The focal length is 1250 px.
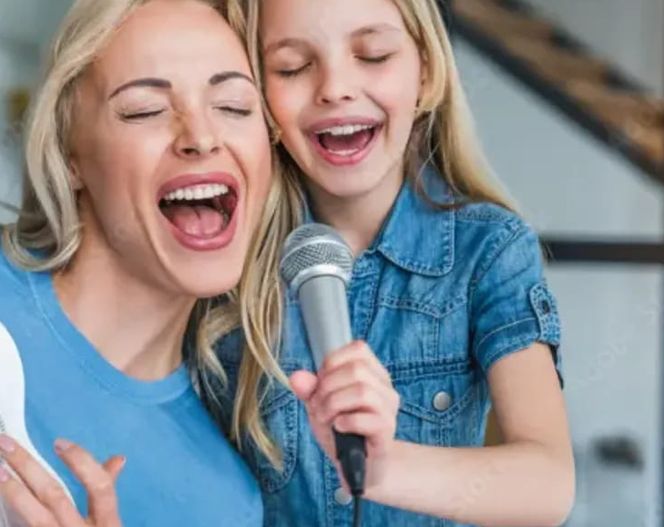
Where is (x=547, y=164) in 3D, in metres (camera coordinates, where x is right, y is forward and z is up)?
(0.68, 3.92, 0.31)

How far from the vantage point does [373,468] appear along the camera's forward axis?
0.86 metres

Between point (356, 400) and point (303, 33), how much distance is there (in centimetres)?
38

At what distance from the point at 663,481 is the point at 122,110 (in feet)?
5.86

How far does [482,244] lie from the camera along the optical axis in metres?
1.07

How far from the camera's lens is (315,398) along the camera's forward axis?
0.79 metres

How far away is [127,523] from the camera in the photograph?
101 cm

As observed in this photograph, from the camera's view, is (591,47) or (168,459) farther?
(591,47)

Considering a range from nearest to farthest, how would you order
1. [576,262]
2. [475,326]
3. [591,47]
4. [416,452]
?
[416,452] < [475,326] < [576,262] < [591,47]

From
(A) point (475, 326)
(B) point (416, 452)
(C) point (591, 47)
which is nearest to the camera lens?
(B) point (416, 452)

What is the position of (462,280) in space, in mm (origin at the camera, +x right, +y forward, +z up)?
(113, 1081, -15)

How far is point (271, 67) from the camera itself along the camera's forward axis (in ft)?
3.46

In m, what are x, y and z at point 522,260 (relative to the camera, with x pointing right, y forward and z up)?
(0.16, 1.06, 0.00)

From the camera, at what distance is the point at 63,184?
1019mm

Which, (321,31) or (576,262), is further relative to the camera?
(576,262)

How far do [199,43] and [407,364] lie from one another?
0.33 m

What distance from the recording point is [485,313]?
1.06 metres

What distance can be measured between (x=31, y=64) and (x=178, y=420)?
103 inches

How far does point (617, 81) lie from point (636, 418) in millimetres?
1024

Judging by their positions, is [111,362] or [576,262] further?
[576,262]

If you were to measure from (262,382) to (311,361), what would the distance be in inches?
1.8

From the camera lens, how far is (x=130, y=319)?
1.04 meters

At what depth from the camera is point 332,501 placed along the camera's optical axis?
108cm
